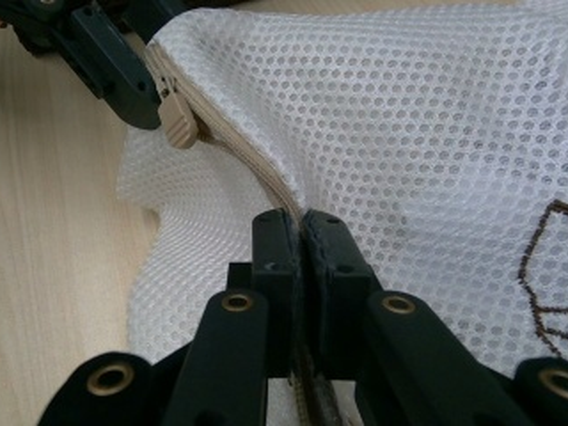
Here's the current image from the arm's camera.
**Question:** Need to know the nearer one: pixel [174, 162] or pixel [215, 100].
**Answer:** pixel [215, 100]

**Question:** Need to know the nearer one: pixel [48, 205] or pixel [9, 54].
**Answer:** pixel [48, 205]

**Question:** I need the actual distance from pixel [48, 205] to pixel [9, 54], not the on-screen one. A rough figure will do.
**Answer:** 138 millimetres

